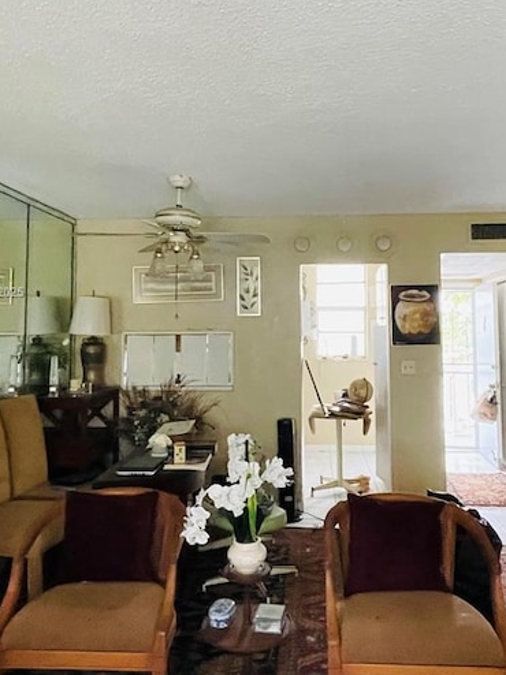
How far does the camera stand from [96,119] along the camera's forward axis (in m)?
2.55

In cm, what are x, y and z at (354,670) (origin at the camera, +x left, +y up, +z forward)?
(-39, -125, 211)

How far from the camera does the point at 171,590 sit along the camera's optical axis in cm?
235

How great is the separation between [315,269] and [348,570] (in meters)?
5.23

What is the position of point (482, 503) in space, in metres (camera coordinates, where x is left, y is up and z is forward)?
(-2.18, -1.56, 5.09)

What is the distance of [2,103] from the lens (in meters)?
2.38

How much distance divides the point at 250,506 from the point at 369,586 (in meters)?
0.61

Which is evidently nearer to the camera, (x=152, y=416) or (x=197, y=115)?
(x=197, y=115)

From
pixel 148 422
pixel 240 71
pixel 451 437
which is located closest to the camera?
pixel 240 71

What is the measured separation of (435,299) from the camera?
4.73 meters

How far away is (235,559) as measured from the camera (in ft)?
8.01

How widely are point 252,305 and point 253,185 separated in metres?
1.42

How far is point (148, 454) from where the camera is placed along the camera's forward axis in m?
4.20

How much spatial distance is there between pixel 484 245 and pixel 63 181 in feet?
11.7

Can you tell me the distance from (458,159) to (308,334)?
12.6 feet

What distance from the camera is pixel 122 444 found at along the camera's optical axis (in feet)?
15.7

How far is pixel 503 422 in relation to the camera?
620 cm

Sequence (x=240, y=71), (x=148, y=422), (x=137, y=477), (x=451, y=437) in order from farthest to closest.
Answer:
(x=451, y=437) → (x=148, y=422) → (x=137, y=477) → (x=240, y=71)

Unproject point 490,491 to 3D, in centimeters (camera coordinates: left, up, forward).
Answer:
(-241, -154, 541)

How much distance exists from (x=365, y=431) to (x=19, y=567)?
416 centimetres

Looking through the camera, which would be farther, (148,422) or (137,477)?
(148,422)

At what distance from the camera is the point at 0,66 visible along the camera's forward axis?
202cm

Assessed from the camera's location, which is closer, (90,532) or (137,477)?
(90,532)
